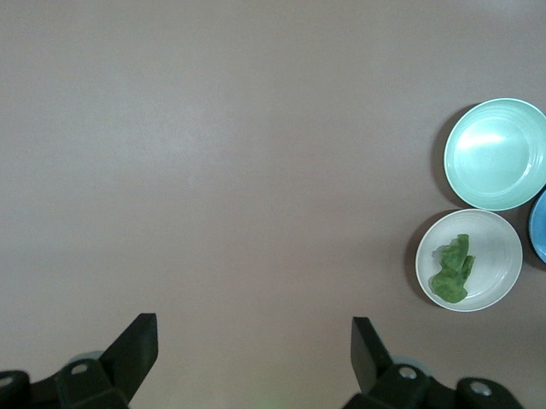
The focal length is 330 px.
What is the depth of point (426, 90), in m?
0.592
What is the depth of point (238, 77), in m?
0.591
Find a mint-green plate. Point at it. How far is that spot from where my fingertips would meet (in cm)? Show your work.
Where the fingertips would meet: pixel (254, 333), depth ≈ 16.4 cm
Mint-green plate: pixel (496, 146), depth ≈ 59.8 cm
Forward = object depth - fingertip depth = 59.8 - 16.4 = 43.4 cm
Right of the fingertips ≈ 41.2 cm
Down from the fingertips ≈ -17.4 cm
Total distance = sqrt(forward^2 + right^2 + down^2) = sqrt(43.4^2 + 41.2^2 + (-17.4)^2) = 62.3 cm
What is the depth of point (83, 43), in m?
0.583
